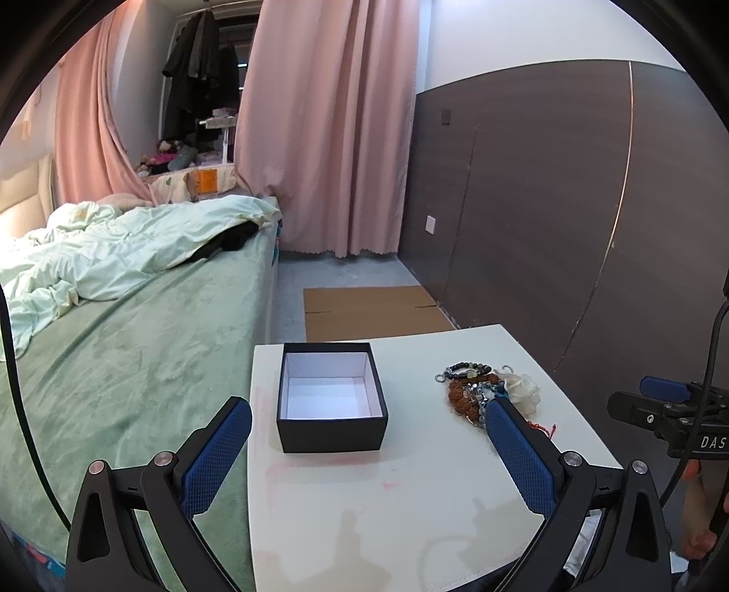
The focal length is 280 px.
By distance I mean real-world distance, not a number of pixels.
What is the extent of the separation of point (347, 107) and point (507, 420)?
66.97 inches

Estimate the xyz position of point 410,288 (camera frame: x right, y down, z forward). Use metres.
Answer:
(0.255, -0.168, 1.611)

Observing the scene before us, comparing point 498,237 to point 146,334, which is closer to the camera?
point 146,334

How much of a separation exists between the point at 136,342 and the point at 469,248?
1.209 metres

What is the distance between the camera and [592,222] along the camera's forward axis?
1.798 feet

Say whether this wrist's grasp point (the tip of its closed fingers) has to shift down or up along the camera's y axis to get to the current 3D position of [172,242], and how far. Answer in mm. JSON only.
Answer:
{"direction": "up", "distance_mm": 233}

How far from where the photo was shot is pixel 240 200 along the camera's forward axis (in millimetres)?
798

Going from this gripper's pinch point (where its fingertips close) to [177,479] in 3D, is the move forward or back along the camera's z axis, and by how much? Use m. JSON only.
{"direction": "back", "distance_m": 0.076}

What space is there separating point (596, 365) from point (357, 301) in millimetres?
1121

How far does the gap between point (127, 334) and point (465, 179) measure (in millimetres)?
1323

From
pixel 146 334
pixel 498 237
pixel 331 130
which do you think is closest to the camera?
pixel 146 334

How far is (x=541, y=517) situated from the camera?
0.646 ft

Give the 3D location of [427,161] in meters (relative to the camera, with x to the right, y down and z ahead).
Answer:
(0.351, -0.903, 1.425)

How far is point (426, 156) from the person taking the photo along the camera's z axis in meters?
1.422

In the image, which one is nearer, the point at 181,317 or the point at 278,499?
the point at 278,499

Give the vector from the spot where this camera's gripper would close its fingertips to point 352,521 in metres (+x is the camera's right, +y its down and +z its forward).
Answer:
(-0.013, 0.153, 0.077)

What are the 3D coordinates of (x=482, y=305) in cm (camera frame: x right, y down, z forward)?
(47.9, -4.7, 109.7)

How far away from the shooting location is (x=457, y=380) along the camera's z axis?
1.187 feet

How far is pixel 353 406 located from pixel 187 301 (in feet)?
1.358

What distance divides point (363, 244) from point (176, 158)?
171.5 centimetres

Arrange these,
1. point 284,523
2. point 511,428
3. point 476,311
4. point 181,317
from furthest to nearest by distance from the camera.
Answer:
1. point 476,311
2. point 181,317
3. point 284,523
4. point 511,428

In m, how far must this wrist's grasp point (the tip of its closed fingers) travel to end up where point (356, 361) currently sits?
0.224

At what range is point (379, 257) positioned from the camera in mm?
1973

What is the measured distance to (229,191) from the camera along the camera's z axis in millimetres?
1465

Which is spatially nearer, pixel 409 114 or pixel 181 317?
pixel 181 317

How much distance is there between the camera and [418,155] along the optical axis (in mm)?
1515

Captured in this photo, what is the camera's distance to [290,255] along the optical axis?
1868mm
